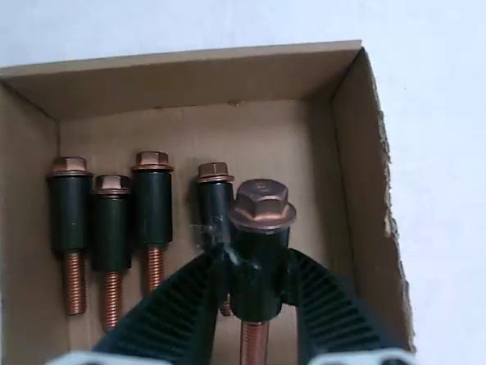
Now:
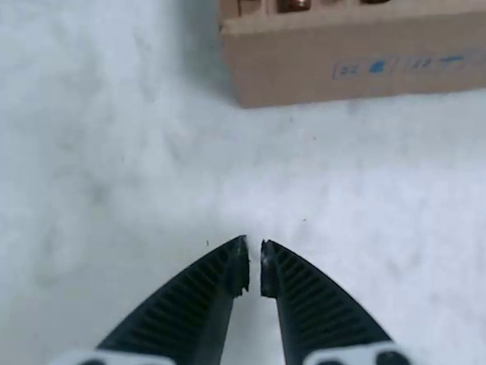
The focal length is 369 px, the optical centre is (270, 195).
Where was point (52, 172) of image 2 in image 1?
out of view
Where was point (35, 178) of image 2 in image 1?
out of view
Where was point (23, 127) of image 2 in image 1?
out of view
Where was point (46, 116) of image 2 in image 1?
out of view
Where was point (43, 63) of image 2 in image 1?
out of view
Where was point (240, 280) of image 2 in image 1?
on the gripper
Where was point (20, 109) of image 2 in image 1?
out of view
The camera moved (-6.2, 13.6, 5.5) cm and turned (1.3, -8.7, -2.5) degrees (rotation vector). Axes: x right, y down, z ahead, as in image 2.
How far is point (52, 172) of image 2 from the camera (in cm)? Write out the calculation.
In image 1: out of view, so can't triangulate
Depth by eye ≈ 16.0 cm
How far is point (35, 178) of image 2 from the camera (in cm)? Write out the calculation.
In image 1: out of view, so can't triangulate
Depth by eye ≈ 15.8 cm
